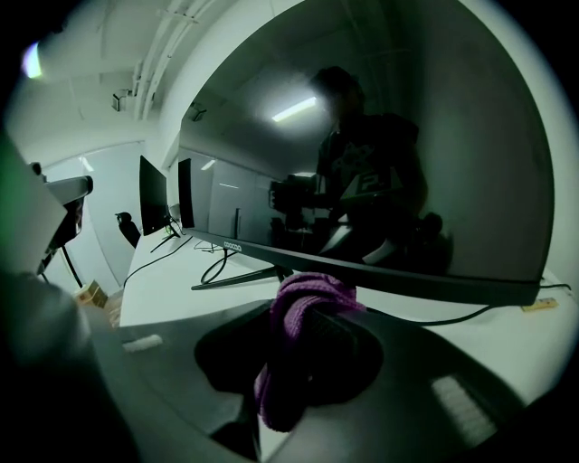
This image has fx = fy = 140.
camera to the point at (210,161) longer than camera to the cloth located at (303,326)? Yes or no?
yes
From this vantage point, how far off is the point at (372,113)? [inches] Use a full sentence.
The range from the camera to the point at (372,113) is 2.6 in.
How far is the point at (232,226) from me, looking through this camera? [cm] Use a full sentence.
From the lens, the point at (232,226) is about 17.9 cm away.
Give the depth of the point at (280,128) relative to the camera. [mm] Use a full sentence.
The camera sees the point at (280,128) at a depth of 113 mm.
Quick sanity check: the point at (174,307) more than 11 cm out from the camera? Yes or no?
yes
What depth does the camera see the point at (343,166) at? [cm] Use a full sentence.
The z-distance from the camera to the point at (343,166) is 8.6 cm.
